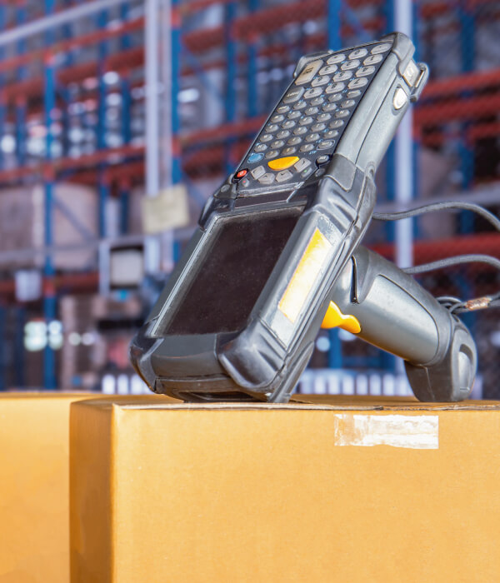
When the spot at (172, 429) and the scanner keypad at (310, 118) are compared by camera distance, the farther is the scanner keypad at (310, 118).
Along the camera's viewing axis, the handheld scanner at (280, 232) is 56.6cm out.
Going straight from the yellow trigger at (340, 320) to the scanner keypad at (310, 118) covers 11.8cm.
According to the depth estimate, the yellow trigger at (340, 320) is 60.4cm from the camera.
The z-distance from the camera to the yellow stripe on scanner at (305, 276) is 54.1cm.
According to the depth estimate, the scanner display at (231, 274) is 57.5cm from the camera.
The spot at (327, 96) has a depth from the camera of 64.0cm.
